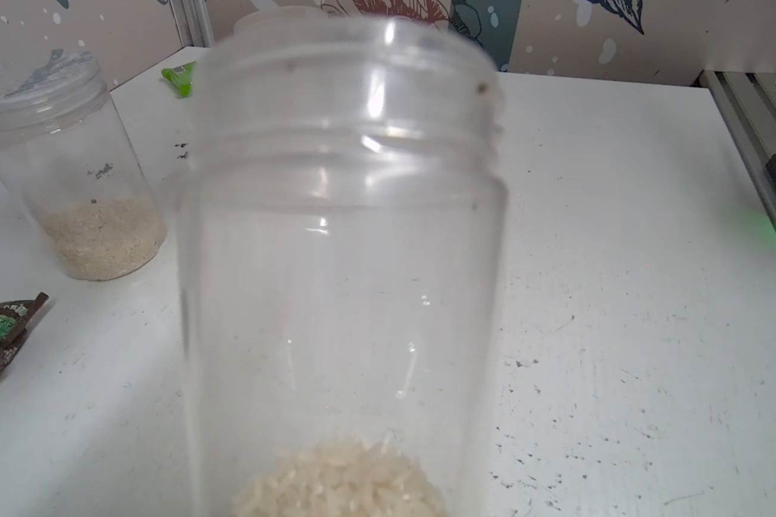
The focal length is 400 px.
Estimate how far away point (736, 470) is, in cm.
19.0
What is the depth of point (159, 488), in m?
0.200
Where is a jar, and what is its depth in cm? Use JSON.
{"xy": [37, 113], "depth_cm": 21.9}
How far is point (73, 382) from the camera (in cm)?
24.5
